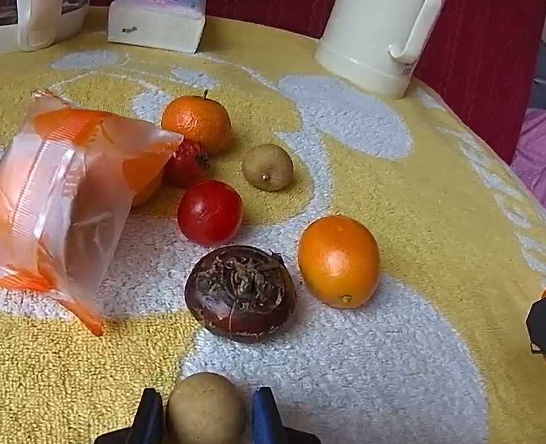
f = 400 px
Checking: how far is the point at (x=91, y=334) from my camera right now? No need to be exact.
0.13 m
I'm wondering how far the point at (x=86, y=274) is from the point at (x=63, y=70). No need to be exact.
0.23 m
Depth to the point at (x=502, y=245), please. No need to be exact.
0.29 m
